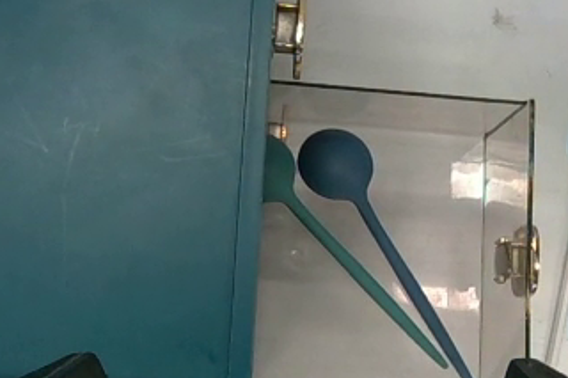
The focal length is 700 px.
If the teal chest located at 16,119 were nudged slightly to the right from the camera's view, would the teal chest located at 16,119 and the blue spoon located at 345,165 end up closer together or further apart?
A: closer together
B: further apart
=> A
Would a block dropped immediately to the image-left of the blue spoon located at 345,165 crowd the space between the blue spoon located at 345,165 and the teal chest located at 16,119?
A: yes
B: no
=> A
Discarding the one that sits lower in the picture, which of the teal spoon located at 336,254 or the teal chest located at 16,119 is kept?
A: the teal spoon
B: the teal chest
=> B
